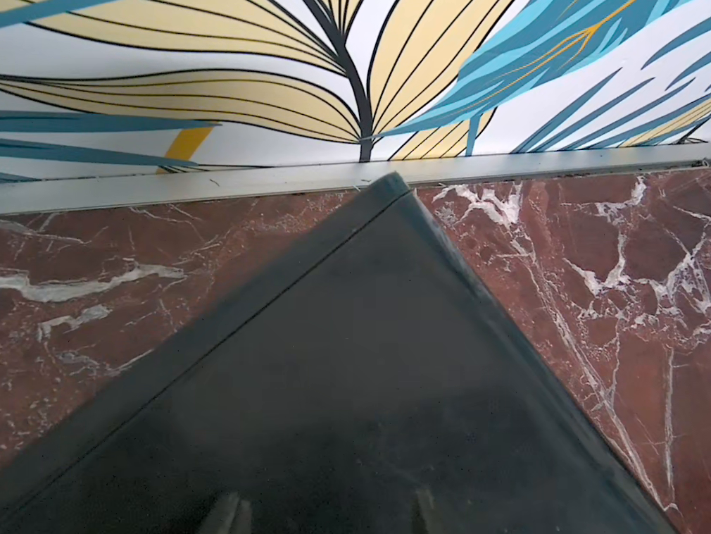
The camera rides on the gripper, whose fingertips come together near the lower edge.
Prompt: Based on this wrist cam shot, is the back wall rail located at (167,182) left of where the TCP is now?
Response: yes

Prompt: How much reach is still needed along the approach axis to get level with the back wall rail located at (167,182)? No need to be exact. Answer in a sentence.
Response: The approach-axis offset between the TCP and the back wall rail located at (167,182) is 25 cm.

